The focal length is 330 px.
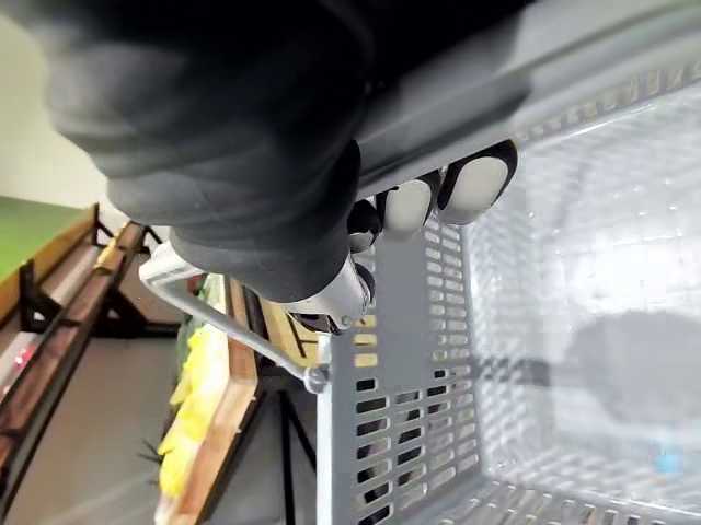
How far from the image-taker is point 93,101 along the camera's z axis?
0.144 feet

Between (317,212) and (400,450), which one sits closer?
(317,212)

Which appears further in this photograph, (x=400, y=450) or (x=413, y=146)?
(x=400, y=450)

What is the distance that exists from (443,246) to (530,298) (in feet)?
0.294

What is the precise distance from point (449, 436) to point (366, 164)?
26.6cm

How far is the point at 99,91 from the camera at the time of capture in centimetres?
4.3

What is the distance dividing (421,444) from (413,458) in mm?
12

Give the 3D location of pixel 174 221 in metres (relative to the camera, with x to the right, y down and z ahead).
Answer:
(-0.032, -0.010, 0.064)

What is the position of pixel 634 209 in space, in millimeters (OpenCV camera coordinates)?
(218, -48, 243)

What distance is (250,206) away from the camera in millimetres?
60

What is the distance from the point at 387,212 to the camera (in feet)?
0.370

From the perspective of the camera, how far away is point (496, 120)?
6.8 centimetres

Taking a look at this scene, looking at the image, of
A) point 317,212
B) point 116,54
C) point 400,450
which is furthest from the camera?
point 400,450

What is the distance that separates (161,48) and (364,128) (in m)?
0.042

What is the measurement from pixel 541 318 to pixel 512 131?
0.263m

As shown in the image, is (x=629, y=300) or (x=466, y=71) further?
(x=629, y=300)

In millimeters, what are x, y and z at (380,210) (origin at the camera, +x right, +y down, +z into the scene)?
(14, -22, 114)

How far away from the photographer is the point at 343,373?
7.80 inches

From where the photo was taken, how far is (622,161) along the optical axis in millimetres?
243

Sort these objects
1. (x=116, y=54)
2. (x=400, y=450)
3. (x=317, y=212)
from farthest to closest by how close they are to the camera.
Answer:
(x=400, y=450), (x=317, y=212), (x=116, y=54)

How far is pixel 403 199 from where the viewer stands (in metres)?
0.107

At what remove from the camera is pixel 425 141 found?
74 mm

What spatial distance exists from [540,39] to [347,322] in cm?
9.2
